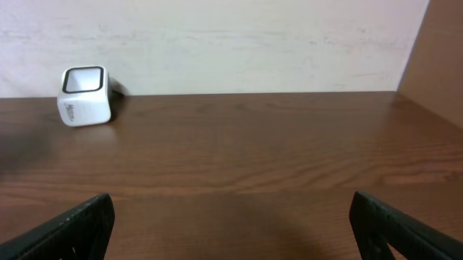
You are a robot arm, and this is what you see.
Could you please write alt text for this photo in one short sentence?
A small white object sits near the back of a brown wood-grain surface.

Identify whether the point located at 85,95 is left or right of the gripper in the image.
Left.

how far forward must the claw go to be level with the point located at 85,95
34.8 centimeters.

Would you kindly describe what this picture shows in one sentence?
The picture shows a mostly empty brown wooden surface with a small, white, block-like object at the back left, a pale wall behind it, and dark gripper fingers at the lower corners.

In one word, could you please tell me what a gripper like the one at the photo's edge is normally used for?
Grasping

